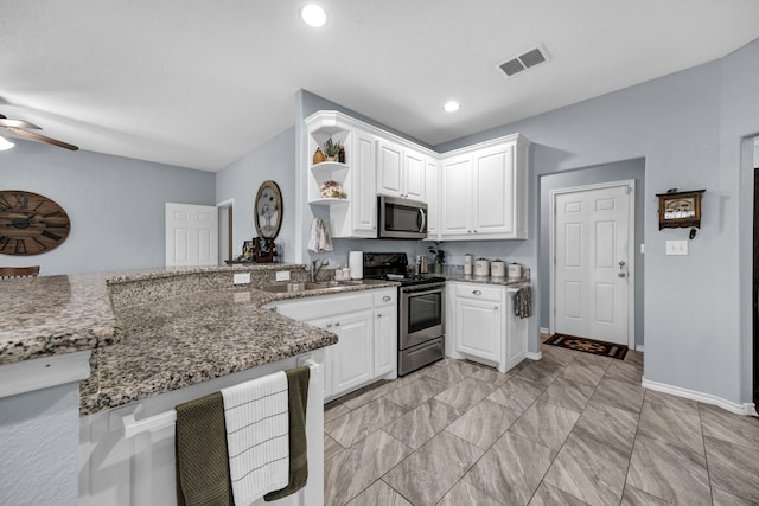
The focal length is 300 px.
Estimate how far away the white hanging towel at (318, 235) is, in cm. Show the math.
Opposite edges: (319, 217), (319, 252)
Real span ≈ 31.9 cm
Span in the image = 252 - 217 = 35 px
Depth = focal length * real span / span in the image = 300 * 31.9 / 35 = 273.4 cm
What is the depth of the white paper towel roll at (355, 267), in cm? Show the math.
Opposite edges: (355, 250), (355, 280)
Real span ≈ 29.6 cm
Span in the image = 280 - 250 = 30 px
Depth = focal length * real span / span in the image = 300 * 29.6 / 30 = 296.0 cm
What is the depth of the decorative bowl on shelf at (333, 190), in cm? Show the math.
Opposite edges: (320, 193), (346, 194)
Real span ≈ 24.1 cm
Span in the image = sqrt((346 - 320)^2 + (194 - 193)^2) = 26 px
Depth = focal length * real span / span in the image = 300 * 24.1 / 26 = 278.1 cm
